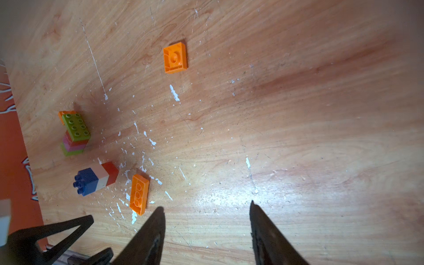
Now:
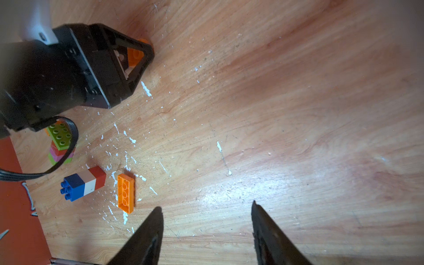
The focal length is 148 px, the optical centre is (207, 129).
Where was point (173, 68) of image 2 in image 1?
[208, 76]
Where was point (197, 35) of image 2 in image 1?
[238, 47]
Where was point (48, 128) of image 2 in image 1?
[63, 117]
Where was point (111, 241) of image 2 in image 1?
[115, 238]
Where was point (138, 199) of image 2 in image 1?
[151, 202]
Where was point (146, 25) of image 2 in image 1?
[183, 29]
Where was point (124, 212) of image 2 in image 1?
[133, 212]
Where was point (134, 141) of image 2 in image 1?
[154, 143]
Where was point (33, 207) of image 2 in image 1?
[34, 191]
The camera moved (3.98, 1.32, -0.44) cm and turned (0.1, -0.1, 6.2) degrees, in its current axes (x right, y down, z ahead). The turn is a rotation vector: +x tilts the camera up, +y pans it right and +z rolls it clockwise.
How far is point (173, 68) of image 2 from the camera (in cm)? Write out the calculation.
In image 1: (208, 76)
Lens distortion: small, but non-square pixels can throw off triangulation
Depth ~ 20.1 cm
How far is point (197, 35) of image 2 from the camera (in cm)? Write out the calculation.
In image 1: (238, 47)
Lens distortion: small, but non-square pixels can throw off triangulation
Depth ~ 18.0 cm
